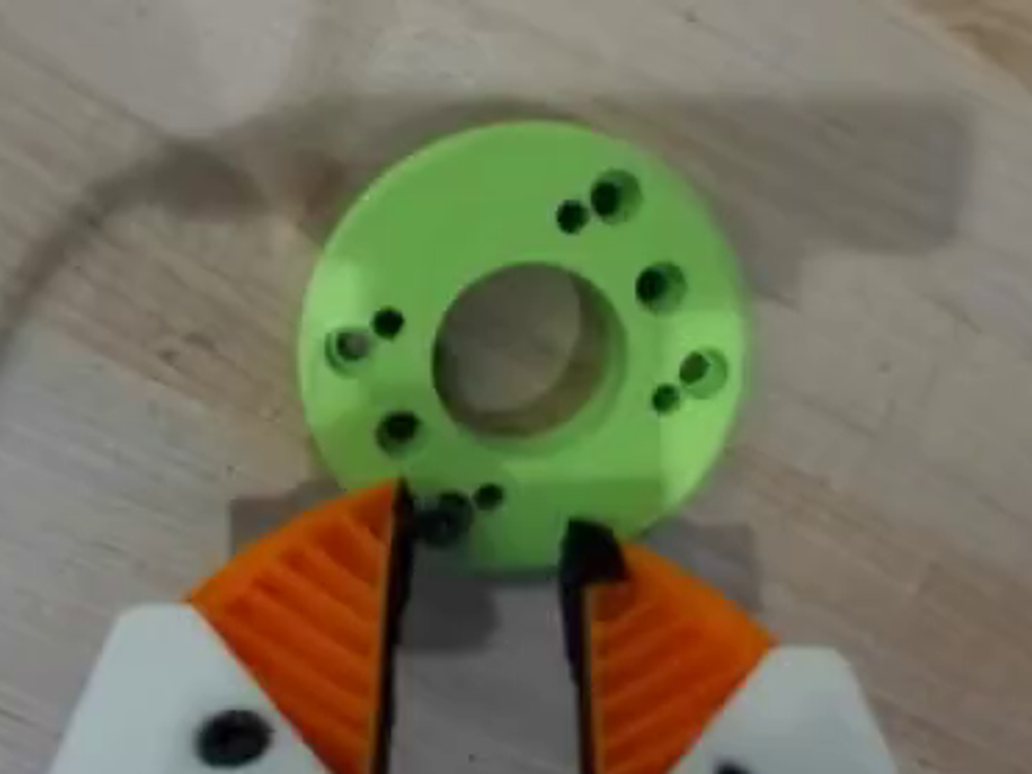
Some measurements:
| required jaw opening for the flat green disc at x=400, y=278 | 8.5 cm. |
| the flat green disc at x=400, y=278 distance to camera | 18.8 cm. |
